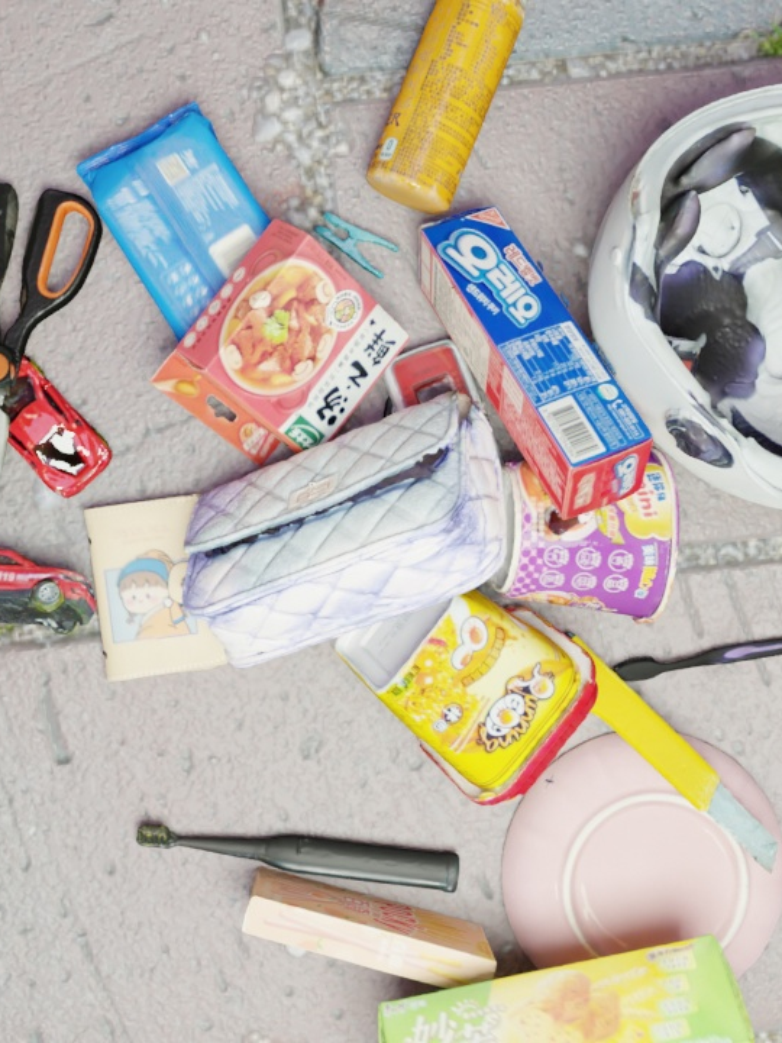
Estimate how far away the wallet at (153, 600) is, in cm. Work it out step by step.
Edges: (142, 500), (167, 674)
Physical span across the view ≈ 11.5 cm
Span in the image = √((167 − 142)² + (674 − 500)²) = 176 px
Focal length ≈ 1330 px
Distance from the camera = focal length × physical span ÷ span in the image = 1330 × 11.5 ÷ 176 = 86.9 cm
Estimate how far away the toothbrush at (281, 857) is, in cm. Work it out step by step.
Edges: (136, 833), (458, 872)
Physical span across the view ≈ 21.3 cm
Span in the image = √((458 − 136)² + (872 − 833)²) = 324 px
Distance from the camera = focal length × physical span ÷ span in the image = 1330 × 21.3 ÷ 324 = 87.4 cm
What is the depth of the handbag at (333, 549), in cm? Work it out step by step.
Edges: (182, 592), (502, 479)
Physical span across the view ≈ 20.3 cm
Span in the image = √((502 − 182)² + (592 − 479)²) = 339 px
Distance from the camera = focal length × physical span ÷ span in the image = 1330 × 20.3 ÷ 339 = 79.6 cm
